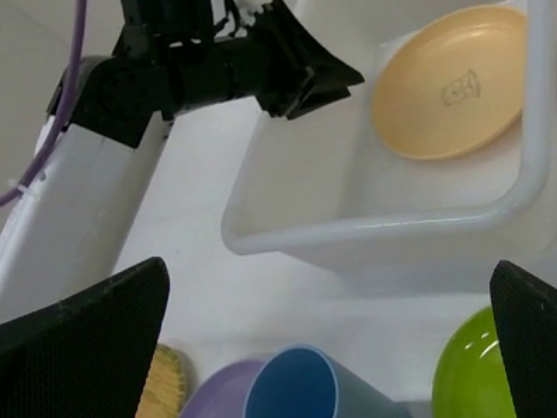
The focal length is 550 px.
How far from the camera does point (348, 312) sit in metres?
0.556

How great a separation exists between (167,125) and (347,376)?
30.89 inches

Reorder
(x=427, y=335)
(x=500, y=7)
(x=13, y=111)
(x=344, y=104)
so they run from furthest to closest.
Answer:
(x=13, y=111), (x=344, y=104), (x=500, y=7), (x=427, y=335)

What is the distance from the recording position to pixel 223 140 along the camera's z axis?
882 millimetres

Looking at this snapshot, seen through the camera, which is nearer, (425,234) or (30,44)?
(425,234)

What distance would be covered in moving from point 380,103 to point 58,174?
14.32 inches

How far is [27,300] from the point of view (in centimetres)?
43.8

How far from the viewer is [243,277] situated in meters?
0.693

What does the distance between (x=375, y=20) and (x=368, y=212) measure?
0.261m

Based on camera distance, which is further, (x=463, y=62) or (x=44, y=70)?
(x=44, y=70)

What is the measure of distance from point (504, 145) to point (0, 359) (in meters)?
0.512

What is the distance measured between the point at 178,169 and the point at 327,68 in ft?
1.482

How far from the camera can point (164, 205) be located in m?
0.906

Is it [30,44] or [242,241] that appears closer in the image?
[242,241]

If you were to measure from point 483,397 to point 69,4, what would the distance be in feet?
2.656

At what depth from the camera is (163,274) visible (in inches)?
6.00

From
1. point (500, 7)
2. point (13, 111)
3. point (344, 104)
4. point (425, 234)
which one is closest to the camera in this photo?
point (425, 234)

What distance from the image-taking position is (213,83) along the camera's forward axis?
1.528ft

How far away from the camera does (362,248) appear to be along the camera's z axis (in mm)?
493

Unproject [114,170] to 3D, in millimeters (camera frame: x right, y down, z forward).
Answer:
(-126, -30, 445)

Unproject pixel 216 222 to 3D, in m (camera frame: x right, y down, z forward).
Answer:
(-0.084, 0.018, 0.788)

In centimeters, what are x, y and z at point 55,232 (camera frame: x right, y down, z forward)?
(-16.5, 1.7, 43.5)

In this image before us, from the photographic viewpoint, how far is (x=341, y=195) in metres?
0.635
